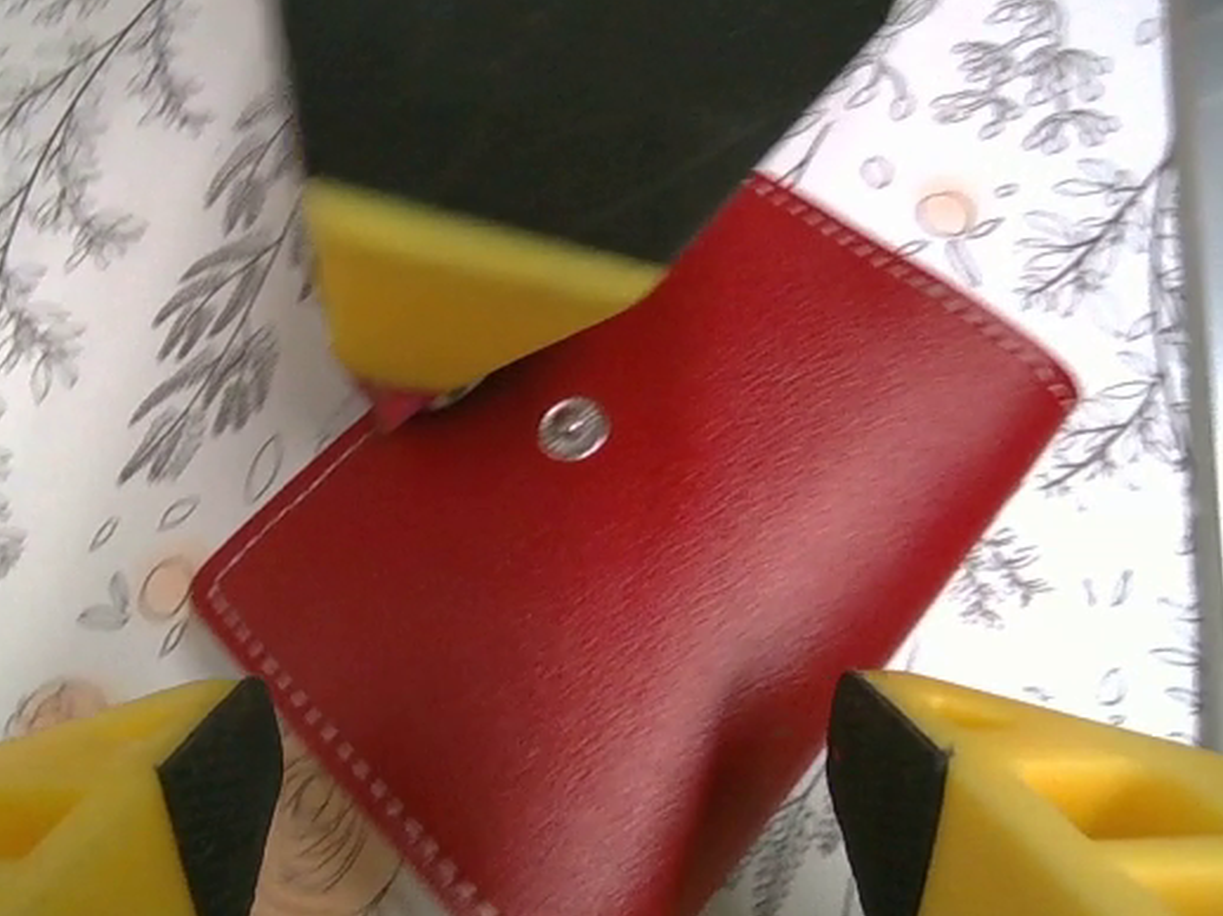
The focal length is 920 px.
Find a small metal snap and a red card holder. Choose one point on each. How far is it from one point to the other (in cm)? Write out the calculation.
Small metal snap: at (572, 426), depth ≈ 12.8 cm
Red card holder: at (563, 671), depth ≈ 11.2 cm
Gap across the image ≈ 2.9 cm
Depth gap = 12.8 − 11.2 = 1.6 cm
Straight-line distance = √(gap across the image² + depth gap²) = √(2.9² + 1.6²) = 3.3 cm
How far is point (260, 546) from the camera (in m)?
0.129
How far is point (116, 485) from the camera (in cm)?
14.8
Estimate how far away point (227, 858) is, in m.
0.080
